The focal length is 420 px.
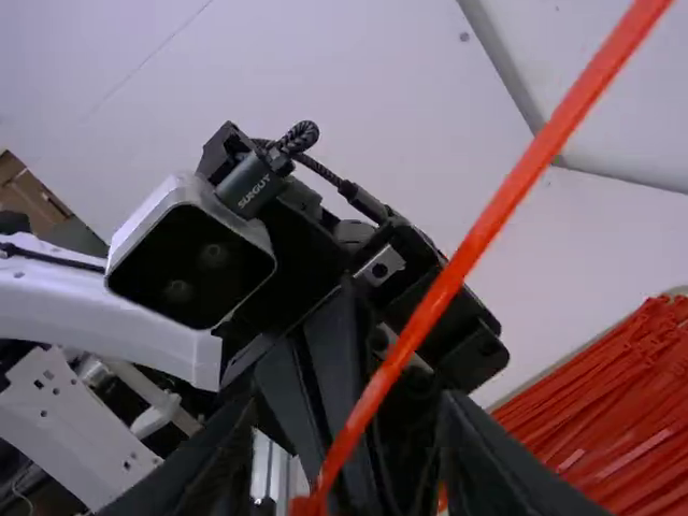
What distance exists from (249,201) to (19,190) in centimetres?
287.0

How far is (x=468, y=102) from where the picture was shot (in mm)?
772

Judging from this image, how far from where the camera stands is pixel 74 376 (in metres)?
0.354

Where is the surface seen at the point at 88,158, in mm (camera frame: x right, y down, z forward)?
(-447, -182, 727)

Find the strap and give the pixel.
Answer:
(473, 242)

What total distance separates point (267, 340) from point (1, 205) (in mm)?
2921

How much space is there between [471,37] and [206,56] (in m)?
0.457

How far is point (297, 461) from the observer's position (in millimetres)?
620

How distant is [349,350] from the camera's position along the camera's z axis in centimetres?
12.4

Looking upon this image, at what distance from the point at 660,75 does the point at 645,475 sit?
0.446 m

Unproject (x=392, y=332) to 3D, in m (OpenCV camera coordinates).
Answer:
(0.016, 0.024, 0.145)

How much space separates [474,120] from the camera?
784 mm

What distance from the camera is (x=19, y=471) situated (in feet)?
4.908

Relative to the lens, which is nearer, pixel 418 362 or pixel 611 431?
pixel 418 362

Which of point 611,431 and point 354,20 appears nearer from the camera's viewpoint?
point 611,431

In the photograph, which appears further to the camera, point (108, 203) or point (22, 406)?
point (108, 203)

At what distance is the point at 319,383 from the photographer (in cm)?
12.6

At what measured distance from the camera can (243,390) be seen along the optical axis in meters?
0.158
